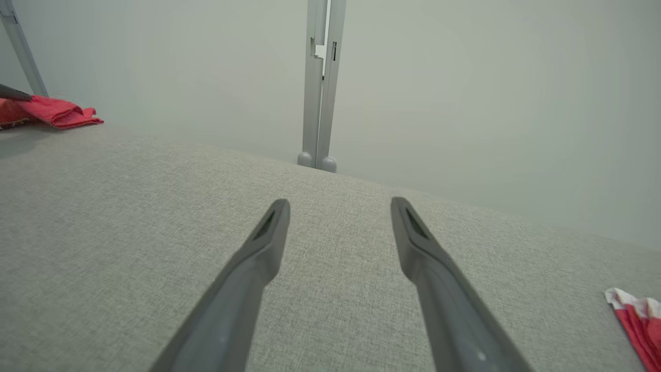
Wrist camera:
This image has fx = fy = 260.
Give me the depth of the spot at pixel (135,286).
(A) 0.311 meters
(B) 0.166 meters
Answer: B
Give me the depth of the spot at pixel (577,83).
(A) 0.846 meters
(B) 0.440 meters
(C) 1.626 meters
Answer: B
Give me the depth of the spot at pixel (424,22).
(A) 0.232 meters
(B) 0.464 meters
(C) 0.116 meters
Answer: B
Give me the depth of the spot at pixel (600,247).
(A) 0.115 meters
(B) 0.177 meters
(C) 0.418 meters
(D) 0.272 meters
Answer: D
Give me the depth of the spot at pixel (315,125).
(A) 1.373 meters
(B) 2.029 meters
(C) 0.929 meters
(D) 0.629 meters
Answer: D
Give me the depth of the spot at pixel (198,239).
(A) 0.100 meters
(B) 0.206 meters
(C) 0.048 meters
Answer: B
